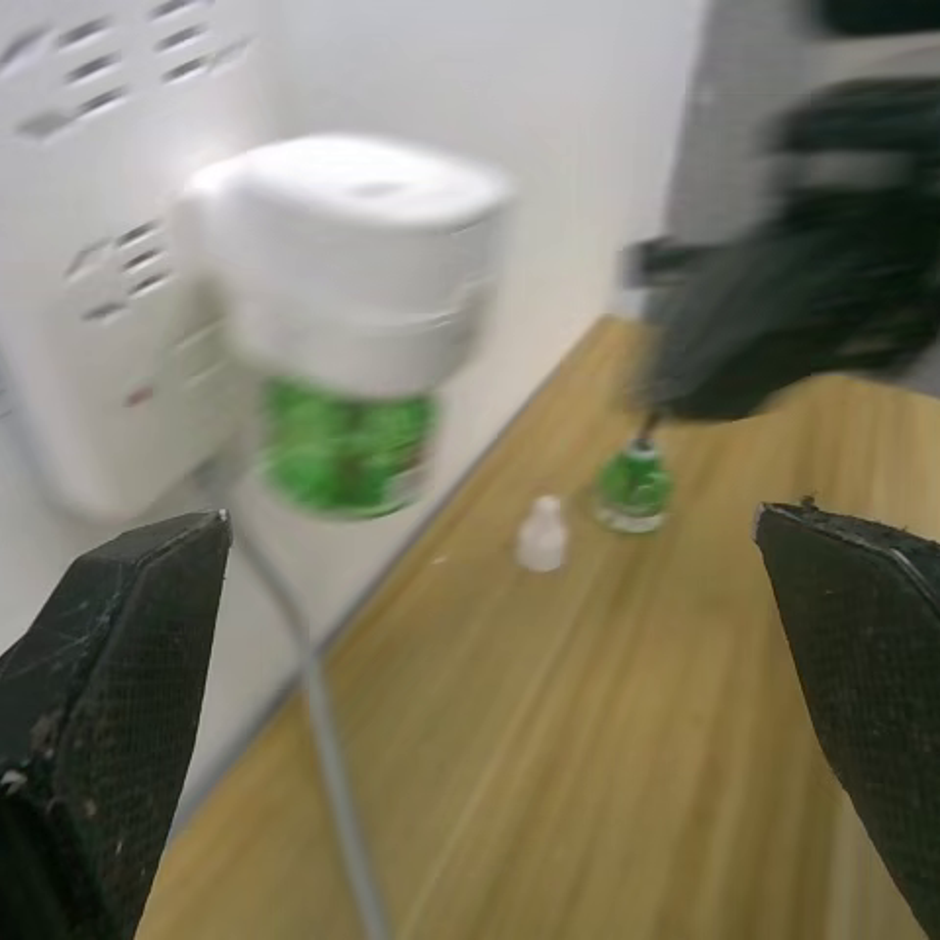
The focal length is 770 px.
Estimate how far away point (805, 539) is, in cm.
9.2
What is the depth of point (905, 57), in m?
0.151
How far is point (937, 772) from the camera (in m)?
0.067
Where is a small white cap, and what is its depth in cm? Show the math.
Pixel: (541, 539)
Edge pixels: (542, 498), (542, 572)
Size in the image = 572 - 498 = 74 px
Real size ~ 4.0 cm
Depth = focal length * real size / size in the image = 770 * 4.0 / 74 = 41.6 cm
